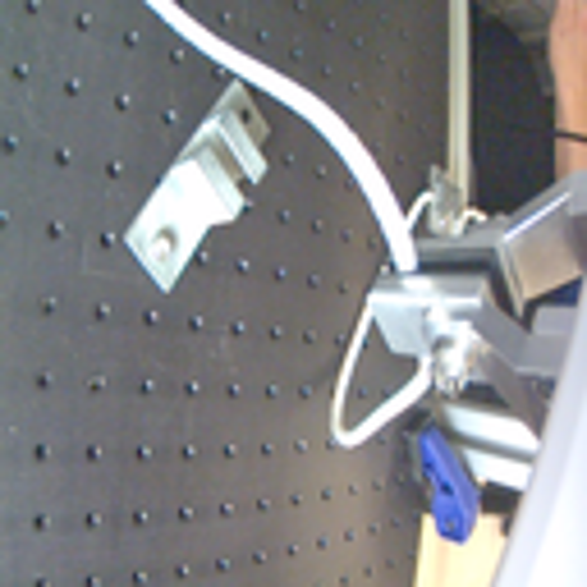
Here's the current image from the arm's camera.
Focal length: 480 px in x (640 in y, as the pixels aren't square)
Prompt: Give a pixel on a bracket fixture, and its distance along the optical axis in centimetres.
Response: (194, 181), 21.6 cm

Prompt: Which lies at the greater depth: the spot at pixel (20, 359) or the spot at pixel (382, 75)?
Response: the spot at pixel (382, 75)

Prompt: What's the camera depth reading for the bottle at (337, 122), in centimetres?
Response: not in the image

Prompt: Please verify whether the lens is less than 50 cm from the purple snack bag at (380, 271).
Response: no purple snack bag in view

